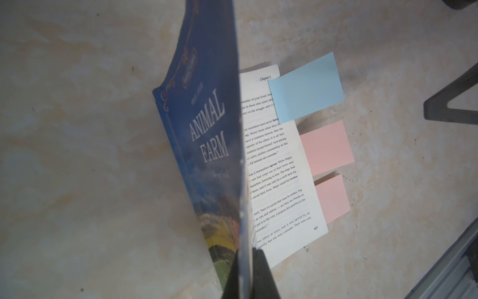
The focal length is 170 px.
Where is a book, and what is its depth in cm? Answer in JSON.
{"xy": [279, 165], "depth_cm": 20.2}
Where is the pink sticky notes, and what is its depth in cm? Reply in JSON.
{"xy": [327, 147], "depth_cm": 21.3}
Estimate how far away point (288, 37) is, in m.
0.23
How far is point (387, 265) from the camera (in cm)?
25.3
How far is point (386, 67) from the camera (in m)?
0.28
